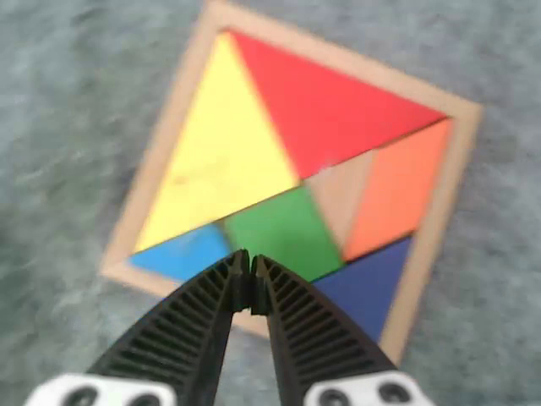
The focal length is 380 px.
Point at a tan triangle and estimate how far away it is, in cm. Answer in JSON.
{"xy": [341, 198], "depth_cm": 15.9}
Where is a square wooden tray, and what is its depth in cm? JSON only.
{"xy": [446, 176], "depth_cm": 16.1}
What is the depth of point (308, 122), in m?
0.160
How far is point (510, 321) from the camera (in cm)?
16.2
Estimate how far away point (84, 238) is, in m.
0.156
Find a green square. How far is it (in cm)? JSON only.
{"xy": [284, 233], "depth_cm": 15.4}
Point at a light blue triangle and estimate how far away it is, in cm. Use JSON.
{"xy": [182, 253], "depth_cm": 15.2}
